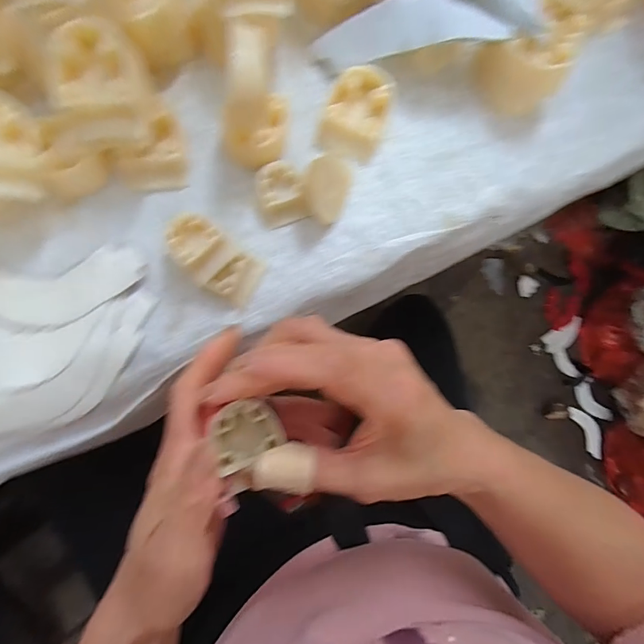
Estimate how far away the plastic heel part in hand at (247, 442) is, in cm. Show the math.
Edges: (213, 447), (279, 419)
Real size ≈ 3.3 cm
Size in pixels = √((279 - 213)² + (447 - 419)²) = 72 px
Focal length ≈ 390 px
Depth = focal length × real size / size in pixels = 390 × 3.3 / 72 = 17.9 cm
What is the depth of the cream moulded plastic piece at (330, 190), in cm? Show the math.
Edges: (326, 153), (326, 226)
Real size ≈ 5.2 cm
Size in pixels = 226 - 153 = 73 px
Depth = focal length × real size / size in pixels = 390 × 5.2 / 73 = 27.8 cm
